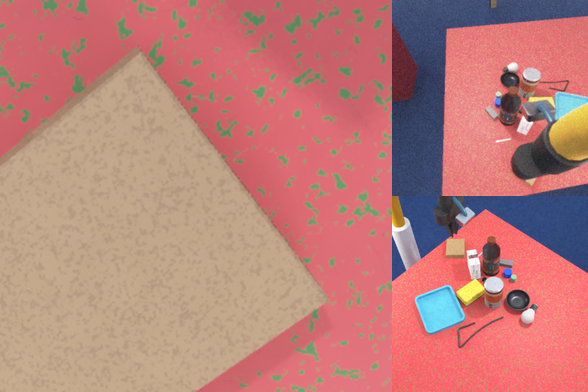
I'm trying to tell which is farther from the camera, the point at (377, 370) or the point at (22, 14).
the point at (377, 370)
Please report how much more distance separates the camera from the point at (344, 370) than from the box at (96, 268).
39 mm
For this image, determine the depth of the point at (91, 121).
195 mm
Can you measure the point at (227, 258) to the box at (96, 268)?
31 mm
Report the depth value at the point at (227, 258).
206 mm
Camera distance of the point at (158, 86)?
195 mm
